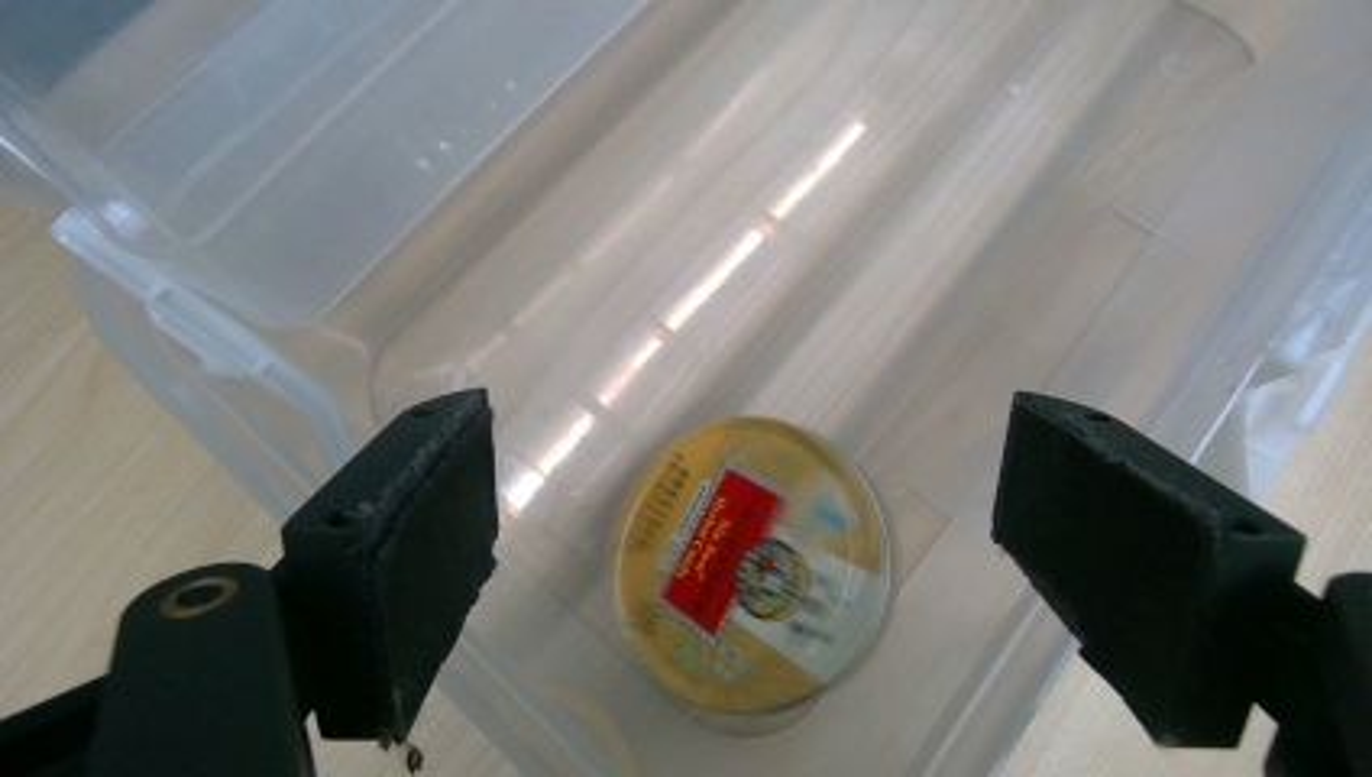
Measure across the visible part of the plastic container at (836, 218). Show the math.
True size ≈ 37.7 cm
Opposite edges: (150, 386), (1321, 386)
Size in pixels = 1321 - 150 = 1171 px
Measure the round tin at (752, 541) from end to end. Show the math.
True size ≈ 7.6 cm
Opposite edges: (752, 419), (752, 713)
Size in pixels = 713 - 419 = 294 px
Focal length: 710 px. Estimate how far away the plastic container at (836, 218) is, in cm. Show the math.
Depth = focal length · true size / size in pixels = 710 · 37.7 / 1171 = 22.9 cm
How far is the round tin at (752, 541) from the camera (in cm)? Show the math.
Depth = focal length · true size / size in pixels = 710 · 7.6 / 294 = 18.4 cm
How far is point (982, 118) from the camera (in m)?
0.250
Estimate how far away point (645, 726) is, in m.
0.196
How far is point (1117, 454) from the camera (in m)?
0.079
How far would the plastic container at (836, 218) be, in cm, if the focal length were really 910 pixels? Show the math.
Depth = focal length · true size / size in pixels = 910 · 37.7 / 1171 = 29.3 cm
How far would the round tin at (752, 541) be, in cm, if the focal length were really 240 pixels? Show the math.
Depth = focal length · true size / size in pixels = 240 · 7.6 / 294 = 6.2 cm
